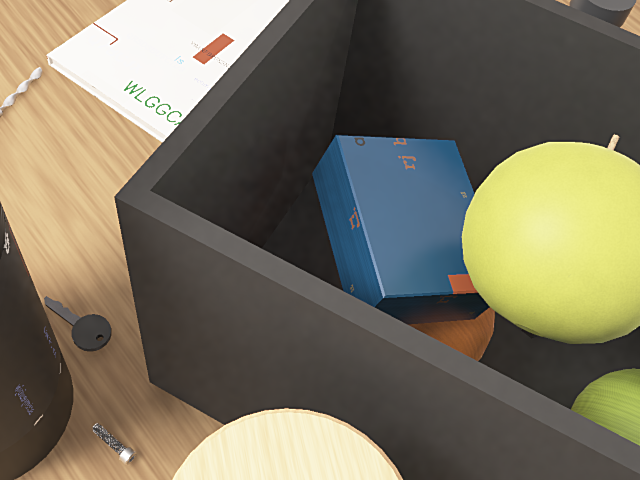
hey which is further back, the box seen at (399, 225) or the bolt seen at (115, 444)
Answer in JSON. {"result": "bolt"}
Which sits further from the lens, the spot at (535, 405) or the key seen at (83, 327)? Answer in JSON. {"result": "key seen at (83, 327)"}
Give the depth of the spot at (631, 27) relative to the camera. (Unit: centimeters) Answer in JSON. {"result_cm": 61.9}
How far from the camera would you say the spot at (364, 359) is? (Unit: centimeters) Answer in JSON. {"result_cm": 26.8}
